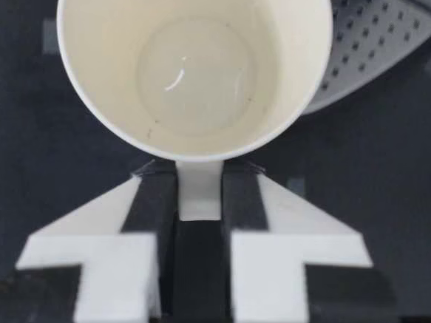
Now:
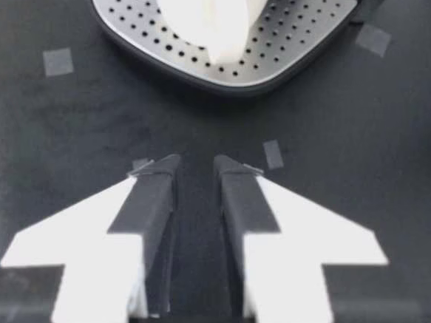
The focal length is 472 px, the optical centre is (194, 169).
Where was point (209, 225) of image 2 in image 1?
[208, 264]
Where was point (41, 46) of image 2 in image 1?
[42, 13]
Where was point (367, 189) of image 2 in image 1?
[399, 252]
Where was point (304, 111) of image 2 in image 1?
[345, 145]
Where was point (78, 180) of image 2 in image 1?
[64, 188]
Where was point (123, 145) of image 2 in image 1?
[123, 154]
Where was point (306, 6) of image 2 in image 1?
[375, 20]
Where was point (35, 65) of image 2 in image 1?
[32, 37]
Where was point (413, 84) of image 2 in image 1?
out of view
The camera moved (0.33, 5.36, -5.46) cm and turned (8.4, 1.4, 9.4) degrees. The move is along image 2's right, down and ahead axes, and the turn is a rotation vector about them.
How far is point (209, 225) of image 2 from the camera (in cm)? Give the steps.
In image 1: (208, 264)
Lens distortion: small
With the camera's turn undone = (208, 264) rotated by (-8.4, -1.4, -9.4) degrees = (219, 335)
Shift in y = 335 - 225 = 110 px
Pixels from centre = 335 - 169 = 166 px
Depth = (focal length × move down - pixels from centre × move ahead) / shift = (472 × 5.36 - 166 × (-5.46)) / 110 = (2529.92 - (-906.36)) / 110 = 3436.28 / 110 = 31.2 cm
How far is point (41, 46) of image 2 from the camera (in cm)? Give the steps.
In image 1: (42, 13)
Lens distortion: small
With the camera's turn undone = (42, 13) rotated by (-8.4, -1.4, -9.4) degrees = (17, 112)
Shift in y = 112 - 46 = 66 px
Pixels from centre = 112 - 169 = -57 px
Depth = (focal length × move down - pixels from centre × move ahead) / shift = (472 × 5.36 - (-57) × (-5.46)) / 66 = (2529.92 - 311.22) / 66 = 2218.7 / 66 = 33.6 cm
